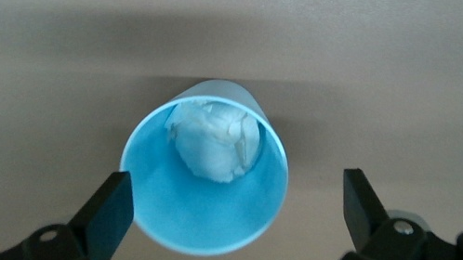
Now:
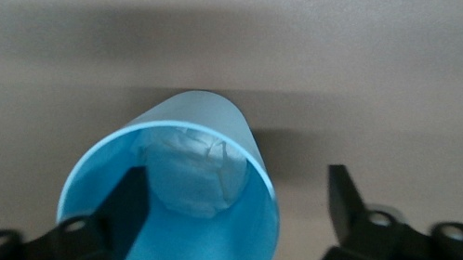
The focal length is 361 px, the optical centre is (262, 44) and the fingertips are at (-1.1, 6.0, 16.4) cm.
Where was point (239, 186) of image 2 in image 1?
[253, 155]
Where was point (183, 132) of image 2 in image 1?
[208, 111]
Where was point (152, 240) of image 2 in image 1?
[182, 202]
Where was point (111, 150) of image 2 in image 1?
[149, 127]
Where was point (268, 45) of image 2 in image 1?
[276, 42]
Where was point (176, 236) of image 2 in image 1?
[201, 197]
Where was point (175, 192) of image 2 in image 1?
[200, 161]
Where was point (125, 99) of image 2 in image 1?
[154, 86]
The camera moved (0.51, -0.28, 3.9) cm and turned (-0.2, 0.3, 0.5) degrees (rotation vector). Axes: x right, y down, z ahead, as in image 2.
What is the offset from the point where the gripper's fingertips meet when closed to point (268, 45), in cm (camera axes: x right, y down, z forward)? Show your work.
Match in image 1: (276, 42)
Lens distortion: small
Corrected for the turn = (276, 42) rotated by (0.2, -0.3, -0.5) degrees = (274, 41)
Disparity in x = 274 − 268 = 6 px, too small to triangulate
Estimated depth ≈ 19.6 cm
Right of the camera = (x − centre x) × depth ÷ focal length = (268 − 262) × 19.6 ÷ 361 = 0.3 cm
Down from the camera = (y − centre y) × depth ÷ focal length = (45 − 44) × 19.6 ÷ 361 = 0.1 cm
Offset = (right, down, depth) − fingertips = (0.3, 0.1, 19.6) − (-1.1, 6.0, 16.4) = (1.4, -5.9, 3.2) cm
Would closing now pinch that exact spot? no
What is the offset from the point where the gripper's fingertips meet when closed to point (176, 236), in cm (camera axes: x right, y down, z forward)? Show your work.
Match in image 1: (201, 197)
Lens distortion: small
Corrected for the turn = (201, 197) rotated by (0.2, -0.3, -0.5) degrees = (200, 196)
Disparity in y = 196 − 236 = -40 px
Pixels from centre = 196 − 44 = 152 px
Depth = (focal length × move down − pixels from centre × move ahead) ÷ disparity = (361 × (-0.28) − 152 × 3.9) ÷ (-40) = (-101.08 − 592.8) ÷ (-40) = -693.88 ÷ (-40) = 17.3 cm
Right of the camera ≈ -4.2 cm
Down from the camera ≈ 9.3 cm
Offset = (right, down, depth) − fingertips = (-4.2, 9.3, 17.3) − (-1.1, 6.0, 16.4) = (-3.1, 3.3, 0.9) cm
Would closing now pinch that exact spot? no
